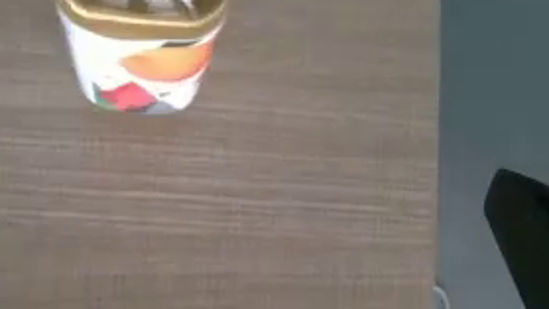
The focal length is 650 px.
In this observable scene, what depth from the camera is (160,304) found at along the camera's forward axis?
33.8 centimetres

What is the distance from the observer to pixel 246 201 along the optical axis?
1.178ft

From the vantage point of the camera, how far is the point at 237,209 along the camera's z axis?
357 millimetres

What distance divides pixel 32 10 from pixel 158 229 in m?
0.137

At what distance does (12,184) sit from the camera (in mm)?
325

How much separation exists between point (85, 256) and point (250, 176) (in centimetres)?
10.2

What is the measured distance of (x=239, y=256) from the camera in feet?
1.159

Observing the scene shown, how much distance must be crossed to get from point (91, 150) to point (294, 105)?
0.117 m

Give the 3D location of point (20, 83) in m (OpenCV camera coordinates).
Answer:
(-0.136, -0.038, 0.334)

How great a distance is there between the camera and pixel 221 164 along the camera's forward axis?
0.358 metres

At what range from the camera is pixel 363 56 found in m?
0.389

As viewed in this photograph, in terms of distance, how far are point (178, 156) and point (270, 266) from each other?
0.080m

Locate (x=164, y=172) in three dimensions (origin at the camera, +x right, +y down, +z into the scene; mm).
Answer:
(-61, 10, 349)

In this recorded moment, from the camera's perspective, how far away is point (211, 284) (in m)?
0.347

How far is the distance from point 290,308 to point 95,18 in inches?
7.63

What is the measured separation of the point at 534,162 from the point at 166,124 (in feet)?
3.343

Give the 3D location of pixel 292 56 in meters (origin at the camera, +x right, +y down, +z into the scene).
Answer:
(0.008, -0.055, 0.378)

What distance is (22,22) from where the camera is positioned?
34.0cm
